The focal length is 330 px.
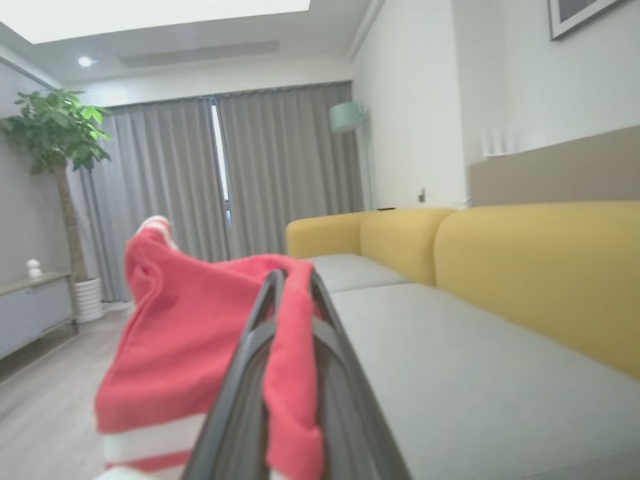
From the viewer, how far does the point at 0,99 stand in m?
2.246

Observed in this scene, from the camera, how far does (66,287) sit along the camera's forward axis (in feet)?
7.335

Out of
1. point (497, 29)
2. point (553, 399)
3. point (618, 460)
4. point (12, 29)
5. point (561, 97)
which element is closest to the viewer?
point (618, 460)

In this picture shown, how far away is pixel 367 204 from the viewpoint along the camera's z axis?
11.808 feet

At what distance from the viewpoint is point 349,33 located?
312.4 centimetres

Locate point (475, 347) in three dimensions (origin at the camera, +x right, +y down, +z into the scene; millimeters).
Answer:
(391, 272, 842)

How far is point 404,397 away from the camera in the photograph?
67.3 cm

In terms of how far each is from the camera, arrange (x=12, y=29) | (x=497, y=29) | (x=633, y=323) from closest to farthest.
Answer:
(x=633, y=323), (x=497, y=29), (x=12, y=29)

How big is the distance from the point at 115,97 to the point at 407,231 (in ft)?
10.645

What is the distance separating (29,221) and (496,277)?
3191 millimetres

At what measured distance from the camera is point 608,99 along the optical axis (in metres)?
1.308

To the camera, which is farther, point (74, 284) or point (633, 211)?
point (74, 284)

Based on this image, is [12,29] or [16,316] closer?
[16,316]

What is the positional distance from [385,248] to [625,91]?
1.312 meters

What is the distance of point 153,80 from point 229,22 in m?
1.119

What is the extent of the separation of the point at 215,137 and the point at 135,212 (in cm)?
116.8

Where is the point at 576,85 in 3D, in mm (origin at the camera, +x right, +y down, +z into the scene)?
(1068, -646, 1432)

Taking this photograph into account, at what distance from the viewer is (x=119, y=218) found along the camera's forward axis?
3296 millimetres

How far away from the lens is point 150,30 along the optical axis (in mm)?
2582

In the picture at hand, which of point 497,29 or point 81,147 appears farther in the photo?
point 81,147

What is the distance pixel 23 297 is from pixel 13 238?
2.343 ft

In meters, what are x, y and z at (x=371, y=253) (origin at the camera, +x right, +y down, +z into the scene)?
(0.384, 0.106, 2.479)

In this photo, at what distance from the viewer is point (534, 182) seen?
1.394 meters
